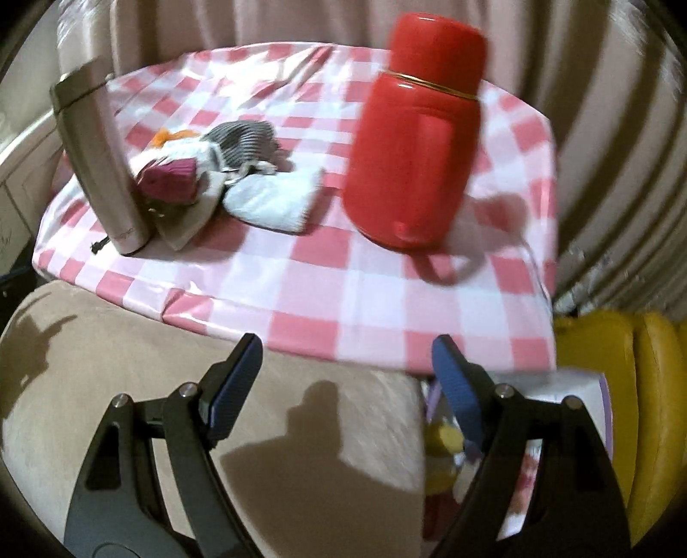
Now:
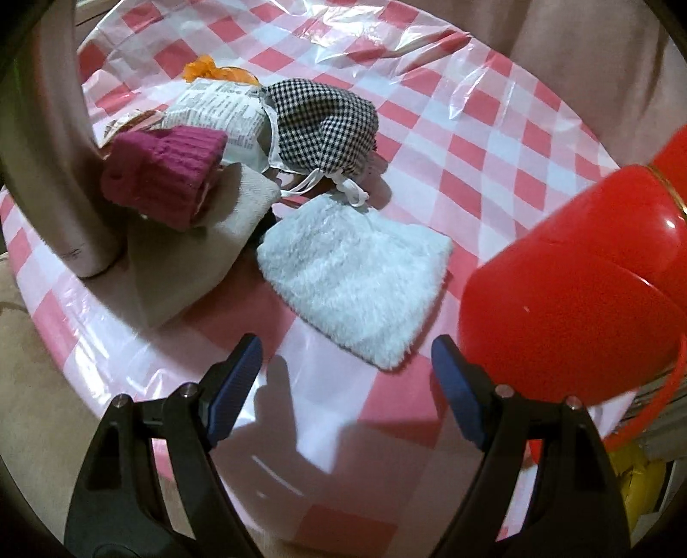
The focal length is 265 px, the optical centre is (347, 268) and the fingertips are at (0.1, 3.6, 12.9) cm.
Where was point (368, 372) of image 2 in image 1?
[291, 238]
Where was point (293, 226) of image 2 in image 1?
[238, 187]
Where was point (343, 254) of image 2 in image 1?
[266, 192]
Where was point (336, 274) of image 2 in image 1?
[264, 200]
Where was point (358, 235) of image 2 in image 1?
[273, 183]
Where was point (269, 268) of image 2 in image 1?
[230, 206]
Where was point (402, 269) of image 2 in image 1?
[296, 188]
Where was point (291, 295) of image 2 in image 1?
[243, 214]
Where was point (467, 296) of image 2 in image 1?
[343, 192]
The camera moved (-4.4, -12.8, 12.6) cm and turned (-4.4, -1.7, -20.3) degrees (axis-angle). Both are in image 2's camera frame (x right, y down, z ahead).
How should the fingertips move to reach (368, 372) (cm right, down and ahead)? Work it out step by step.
Match in image 1: (291, 238)
Lens distortion: small
With the camera's turn undone = (291, 238) rotated by (4.4, 1.7, 20.3) degrees = (316, 201)
Parallax in y = 201 - 372 = -171 px
Pixels from centre = 201 - 268 = -67 px
Depth = (focal length · move down - pixels from centre · move ahead) / parallax = (265 · (-12.8) - (-67) · 12.6) / (-171) = (-3392 - (-844.2)) / (-171) = -2547.8 / (-171) = 14.9 cm
Right of the camera ≈ 1.3 cm
Down from the camera ≈ 6.3 cm
Offset = (right, down, depth) - fingertips = (1.3, 6.3, 14.9) - (0.1, 3.6, 12.9) = (1.2, 2.7, 2.0) cm
Between the fingers? no
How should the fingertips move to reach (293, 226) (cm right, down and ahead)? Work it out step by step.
Match in image 1: (238, 187)
Lens distortion: too large to triangulate
Estimated depth ≈ 14.9 cm
Right of the camera = (x - centre x) · depth / focal length = (293 - 347) · 14.9 / 265 = -3.0 cm
Down from the camera = (y - centre y) · depth / focal length = (226 - 268) · 14.9 / 265 = -2.4 cm
Offset = (right, down, depth) - fingertips = (-3.0, -2.4, 14.9) - (0.1, 3.6, 12.9) = (-3.1, -6.0, 2.0) cm
Between the fingers? no
